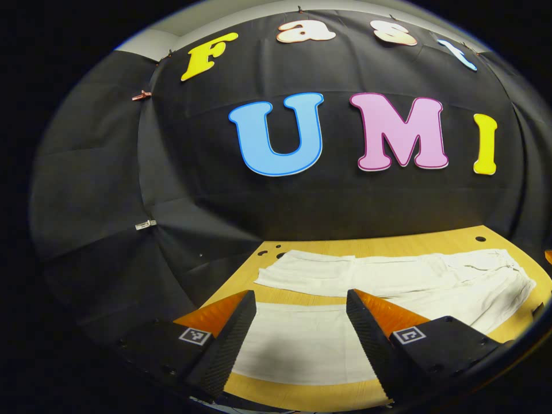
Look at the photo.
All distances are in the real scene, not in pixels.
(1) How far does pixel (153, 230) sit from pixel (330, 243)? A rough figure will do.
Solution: 790 millimeters
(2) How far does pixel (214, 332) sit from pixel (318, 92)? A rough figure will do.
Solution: 673 millimeters
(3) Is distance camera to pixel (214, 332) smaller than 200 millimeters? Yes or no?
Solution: yes
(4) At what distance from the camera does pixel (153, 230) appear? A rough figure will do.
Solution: 697 millimeters
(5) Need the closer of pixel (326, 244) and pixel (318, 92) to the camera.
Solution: pixel (318, 92)
